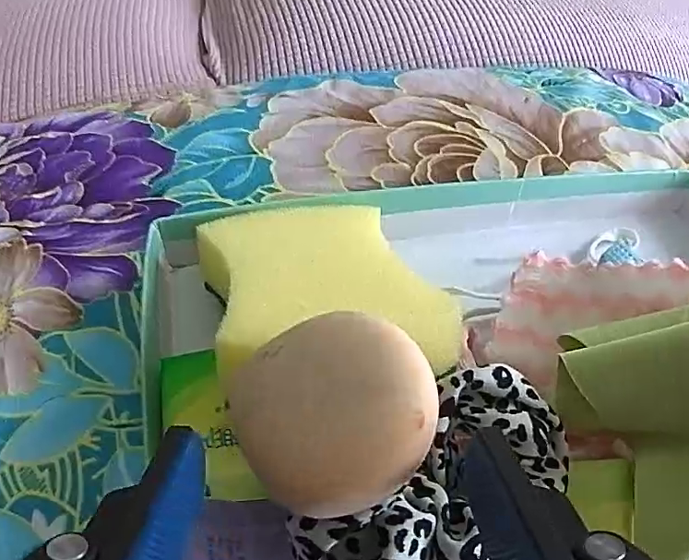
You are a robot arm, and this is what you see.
**Question:** How far back from the lens is the peach-coloured egg-shaped foam sponge near (334, 408) (cm)? Number only.
**Answer:** 12.3

**Question:** Does the camera see the black-and-white leopard-print fabric scrunchie near (426, 537) from a shorter distance than the yellow notched sponge near (325, 279)? (yes/no)
**Answer:** Yes

**Question:** How far is point (368, 282) from me, looking through this camera (cm)? Number only.
**Answer:** 18.2

**Question:** Tell me how far into the scene point (66, 144) sits, measured from the camera. Measure in cm. Number only.
**Answer:** 30.3

**Question:** Given point (553, 203) and point (256, 8), return the one farther from the camera.
**Answer:** point (256, 8)

**Question:** Ranking point (441, 256) and point (10, 447) by distance from the camera, which comes out farther?
**Answer:** point (441, 256)

